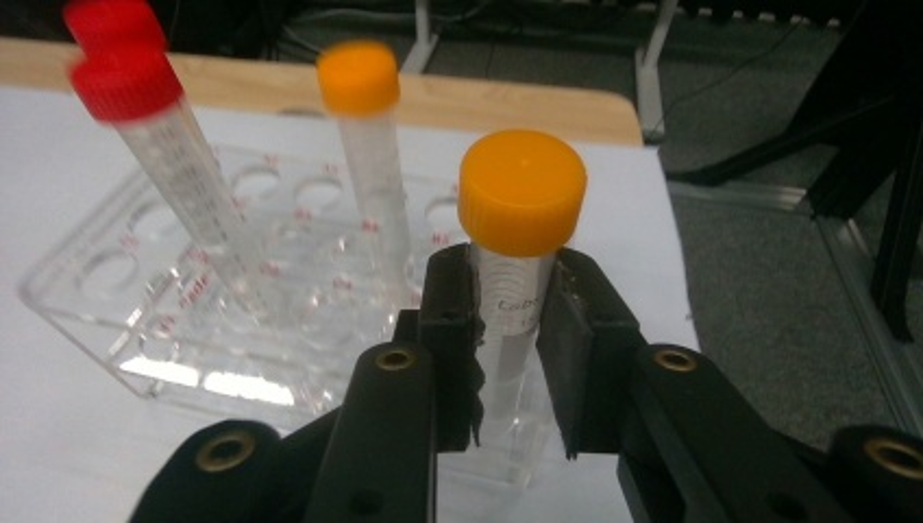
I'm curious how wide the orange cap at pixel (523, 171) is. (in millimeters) 16 millimetres
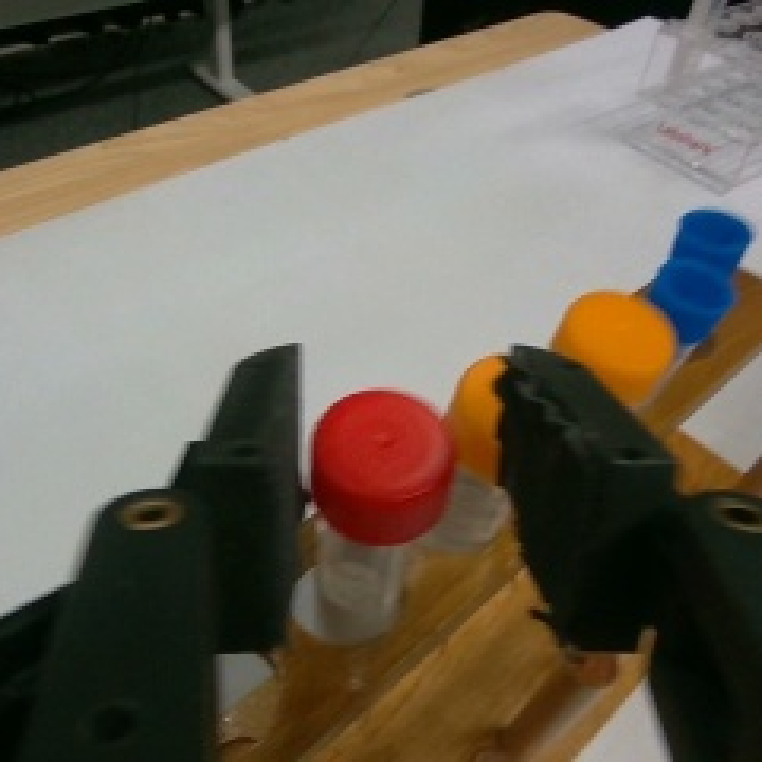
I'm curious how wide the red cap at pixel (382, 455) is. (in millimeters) 17 millimetres
